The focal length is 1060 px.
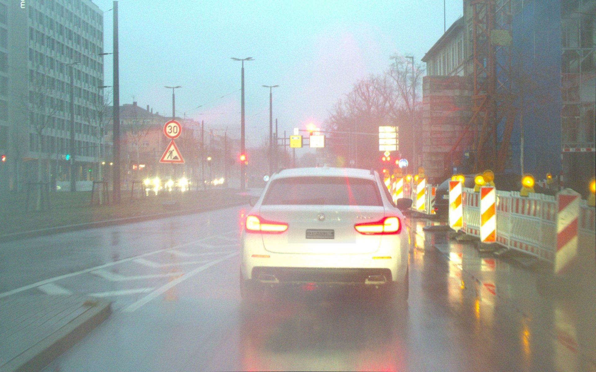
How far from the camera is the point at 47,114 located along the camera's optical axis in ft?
119

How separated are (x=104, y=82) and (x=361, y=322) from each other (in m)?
24.4

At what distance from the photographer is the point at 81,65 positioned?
33.3 metres

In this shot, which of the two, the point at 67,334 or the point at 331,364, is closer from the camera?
the point at 67,334

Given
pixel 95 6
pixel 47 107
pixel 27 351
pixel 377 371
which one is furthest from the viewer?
pixel 47 107

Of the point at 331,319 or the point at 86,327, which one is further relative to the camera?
the point at 331,319

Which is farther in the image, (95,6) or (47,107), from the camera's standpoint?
(47,107)

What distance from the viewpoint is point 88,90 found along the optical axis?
109 ft

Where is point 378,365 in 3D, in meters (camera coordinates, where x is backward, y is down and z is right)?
(-10.24, 1.75, 0.79)

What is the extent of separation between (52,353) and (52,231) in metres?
14.7

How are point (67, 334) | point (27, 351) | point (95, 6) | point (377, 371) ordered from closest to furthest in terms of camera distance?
1. point (27, 351)
2. point (67, 334)
3. point (377, 371)
4. point (95, 6)

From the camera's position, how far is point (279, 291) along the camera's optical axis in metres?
10.4

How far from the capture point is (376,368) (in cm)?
1022

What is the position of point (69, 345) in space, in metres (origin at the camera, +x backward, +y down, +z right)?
(-8.19, 1.25, -1.74)

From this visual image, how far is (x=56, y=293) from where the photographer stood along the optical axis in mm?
10985

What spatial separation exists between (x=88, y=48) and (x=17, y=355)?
26734 millimetres

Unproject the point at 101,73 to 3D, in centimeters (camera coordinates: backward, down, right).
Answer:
(-3344, -342, -611)

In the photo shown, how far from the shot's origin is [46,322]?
29.6 ft

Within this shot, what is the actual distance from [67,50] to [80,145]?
9.71 feet

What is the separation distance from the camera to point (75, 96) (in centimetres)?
3325

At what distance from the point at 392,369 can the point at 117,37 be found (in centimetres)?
2478

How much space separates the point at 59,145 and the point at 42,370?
26.5 meters

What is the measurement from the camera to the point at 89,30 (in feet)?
109
